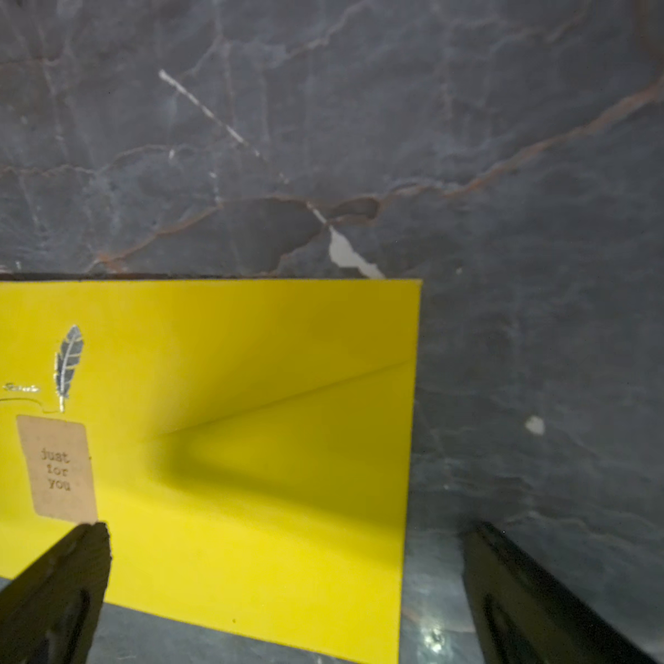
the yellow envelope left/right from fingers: Left: 1.2 centimetres
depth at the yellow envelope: 10.0 centimetres
